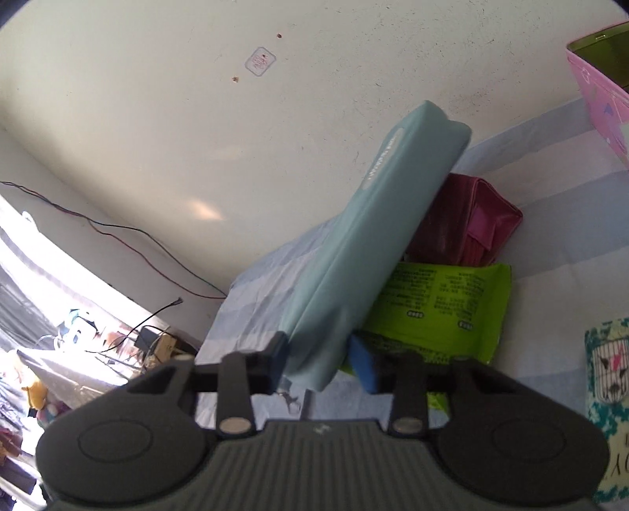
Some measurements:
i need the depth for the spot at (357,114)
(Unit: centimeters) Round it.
Around 27 centimeters.
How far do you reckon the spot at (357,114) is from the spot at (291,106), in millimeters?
Straight line: 72 millimeters.
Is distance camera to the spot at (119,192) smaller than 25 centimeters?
No.
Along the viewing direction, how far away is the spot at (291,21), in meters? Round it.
I'd estimate 0.20 meters.
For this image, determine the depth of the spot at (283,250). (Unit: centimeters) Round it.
It's about 48 centimeters away.
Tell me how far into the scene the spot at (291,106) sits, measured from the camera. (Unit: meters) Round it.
Close to 0.28 meters.
